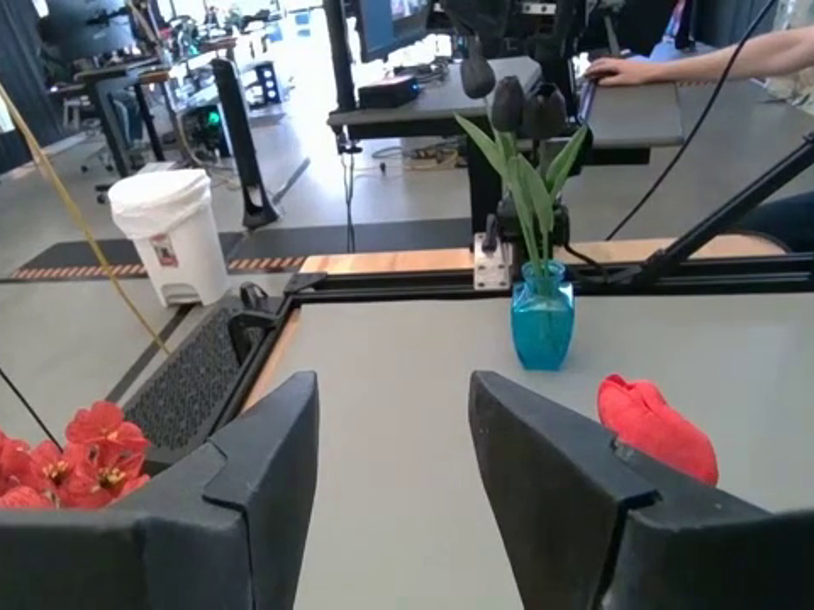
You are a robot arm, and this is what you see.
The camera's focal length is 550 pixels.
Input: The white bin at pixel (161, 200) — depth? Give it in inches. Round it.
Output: 92 in from the camera.
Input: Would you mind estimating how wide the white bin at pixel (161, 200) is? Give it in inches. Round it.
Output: 14 in
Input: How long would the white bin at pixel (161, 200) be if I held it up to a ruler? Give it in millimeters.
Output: It's 613 mm long.
